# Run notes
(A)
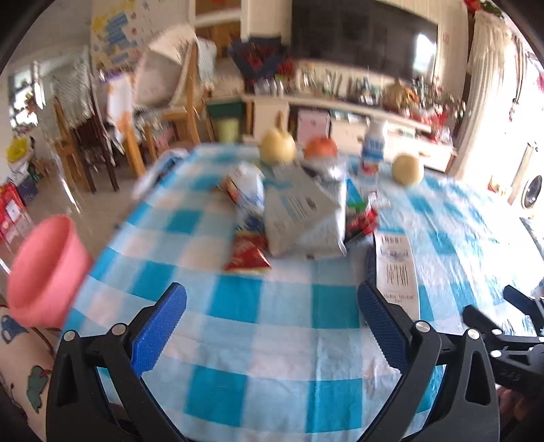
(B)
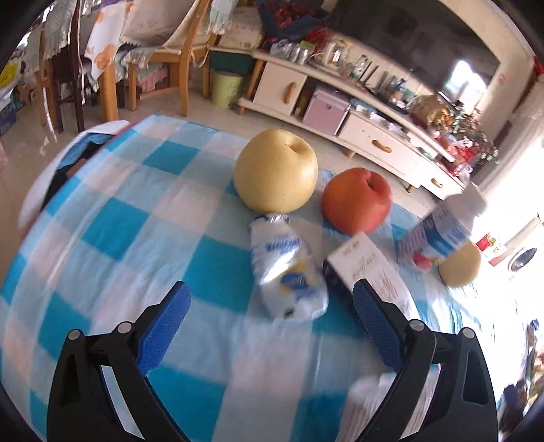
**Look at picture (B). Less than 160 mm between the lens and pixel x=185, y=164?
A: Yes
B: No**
B

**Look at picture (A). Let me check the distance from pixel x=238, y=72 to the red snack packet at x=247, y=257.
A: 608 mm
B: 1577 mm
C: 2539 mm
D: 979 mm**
B

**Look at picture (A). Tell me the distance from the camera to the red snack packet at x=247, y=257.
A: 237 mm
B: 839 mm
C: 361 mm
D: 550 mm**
A

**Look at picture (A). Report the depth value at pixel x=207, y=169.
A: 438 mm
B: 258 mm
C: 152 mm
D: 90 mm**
A

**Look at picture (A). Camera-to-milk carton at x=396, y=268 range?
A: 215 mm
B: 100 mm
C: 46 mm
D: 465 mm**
A

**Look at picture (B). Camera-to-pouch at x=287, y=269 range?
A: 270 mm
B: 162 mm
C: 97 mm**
B

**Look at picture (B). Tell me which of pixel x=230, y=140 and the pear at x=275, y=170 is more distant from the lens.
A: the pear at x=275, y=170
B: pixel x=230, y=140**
B

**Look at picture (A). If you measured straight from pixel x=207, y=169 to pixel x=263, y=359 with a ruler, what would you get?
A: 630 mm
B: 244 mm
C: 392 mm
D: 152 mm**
C

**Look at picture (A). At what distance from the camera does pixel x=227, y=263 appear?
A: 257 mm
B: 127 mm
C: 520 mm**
A

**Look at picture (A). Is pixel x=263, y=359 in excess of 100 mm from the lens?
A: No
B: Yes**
B

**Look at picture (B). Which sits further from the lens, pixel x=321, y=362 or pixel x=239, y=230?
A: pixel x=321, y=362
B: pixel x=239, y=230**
B

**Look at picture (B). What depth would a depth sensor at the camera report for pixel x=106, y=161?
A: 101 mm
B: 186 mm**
B

